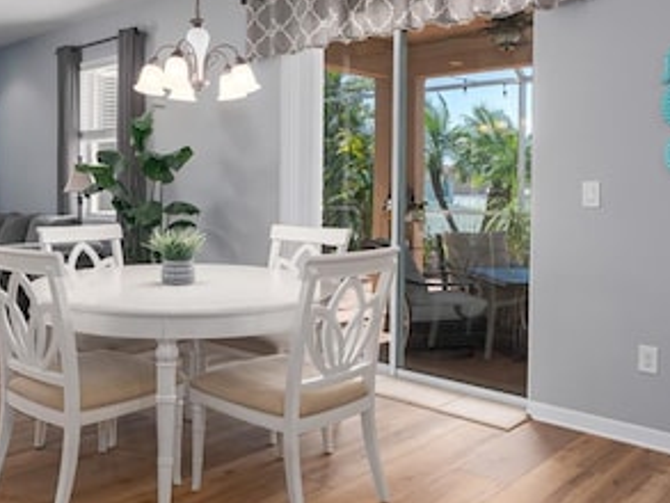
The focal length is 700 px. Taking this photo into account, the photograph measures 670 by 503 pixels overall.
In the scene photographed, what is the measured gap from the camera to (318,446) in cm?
313

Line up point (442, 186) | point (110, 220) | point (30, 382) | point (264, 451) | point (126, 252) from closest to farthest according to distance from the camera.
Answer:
1. point (30, 382)
2. point (264, 451)
3. point (442, 186)
4. point (126, 252)
5. point (110, 220)

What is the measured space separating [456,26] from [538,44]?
544 millimetres

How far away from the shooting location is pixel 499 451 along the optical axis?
10.4ft

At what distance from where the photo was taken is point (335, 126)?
14.9 ft

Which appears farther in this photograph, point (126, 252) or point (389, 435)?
point (126, 252)

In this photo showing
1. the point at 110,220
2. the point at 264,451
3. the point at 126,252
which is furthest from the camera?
the point at 110,220

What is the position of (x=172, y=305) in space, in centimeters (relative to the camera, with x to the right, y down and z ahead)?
(-55, 18, 232)

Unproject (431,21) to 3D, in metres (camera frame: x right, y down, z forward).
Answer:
(0.49, -1.21, 3.68)

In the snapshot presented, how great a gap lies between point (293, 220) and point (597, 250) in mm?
1902

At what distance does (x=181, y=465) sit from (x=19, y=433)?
2.83ft

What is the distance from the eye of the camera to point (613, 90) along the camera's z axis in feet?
10.8

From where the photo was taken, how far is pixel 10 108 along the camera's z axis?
7.19 metres

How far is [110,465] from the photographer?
9.23 ft

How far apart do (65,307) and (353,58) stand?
9.06 ft

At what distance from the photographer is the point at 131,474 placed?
108 inches

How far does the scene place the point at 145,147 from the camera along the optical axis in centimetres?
534

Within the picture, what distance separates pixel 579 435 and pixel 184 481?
1819 millimetres

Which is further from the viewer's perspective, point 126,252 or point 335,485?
point 126,252

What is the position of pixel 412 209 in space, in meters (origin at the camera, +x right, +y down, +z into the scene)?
(0.43, -0.26, 4.17)

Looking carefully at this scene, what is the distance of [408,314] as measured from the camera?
4.28m

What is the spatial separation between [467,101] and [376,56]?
2.23 ft

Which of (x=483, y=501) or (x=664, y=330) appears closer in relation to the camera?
(x=483, y=501)
